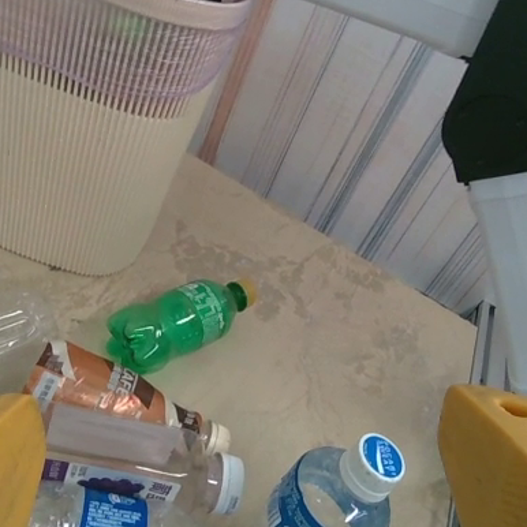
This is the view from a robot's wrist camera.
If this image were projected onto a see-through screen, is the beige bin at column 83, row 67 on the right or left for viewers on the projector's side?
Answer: Left
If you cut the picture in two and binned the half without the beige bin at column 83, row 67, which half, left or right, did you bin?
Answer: Right
